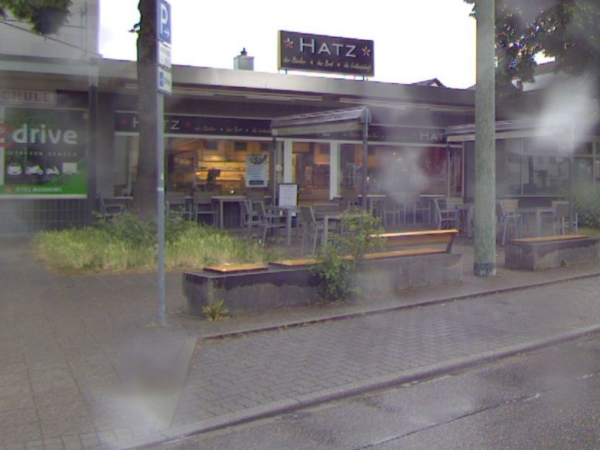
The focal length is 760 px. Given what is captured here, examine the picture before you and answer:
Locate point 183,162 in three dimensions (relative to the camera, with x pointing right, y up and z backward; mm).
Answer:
(-3733, 2015, -26050)

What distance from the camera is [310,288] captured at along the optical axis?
914cm

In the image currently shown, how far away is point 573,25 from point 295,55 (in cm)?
735

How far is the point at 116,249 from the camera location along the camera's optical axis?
12.9m

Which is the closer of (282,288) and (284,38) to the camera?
(282,288)

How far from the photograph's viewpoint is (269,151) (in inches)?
705

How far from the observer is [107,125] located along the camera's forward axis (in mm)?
19672

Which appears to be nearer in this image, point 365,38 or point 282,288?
point 282,288

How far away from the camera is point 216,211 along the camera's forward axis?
67.0ft

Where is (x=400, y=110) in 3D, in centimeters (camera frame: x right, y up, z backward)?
(305, 333, -2275)

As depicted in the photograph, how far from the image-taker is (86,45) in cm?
1909

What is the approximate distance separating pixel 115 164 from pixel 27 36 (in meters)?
4.03

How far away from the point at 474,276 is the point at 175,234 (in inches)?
215

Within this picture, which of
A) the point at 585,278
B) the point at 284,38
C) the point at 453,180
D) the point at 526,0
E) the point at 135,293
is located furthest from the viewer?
the point at 453,180

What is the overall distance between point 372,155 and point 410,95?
24.8ft

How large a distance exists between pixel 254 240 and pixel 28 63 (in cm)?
660

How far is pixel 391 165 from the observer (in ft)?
92.8

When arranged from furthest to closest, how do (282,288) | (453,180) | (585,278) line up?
(453,180) → (585,278) → (282,288)

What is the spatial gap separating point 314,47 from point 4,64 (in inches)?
290

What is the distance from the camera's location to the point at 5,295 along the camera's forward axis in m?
9.81

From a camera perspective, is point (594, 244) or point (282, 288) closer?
point (282, 288)

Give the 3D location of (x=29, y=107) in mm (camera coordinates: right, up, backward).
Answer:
(-7327, 3180, -22475)

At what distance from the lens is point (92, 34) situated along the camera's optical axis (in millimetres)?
19133
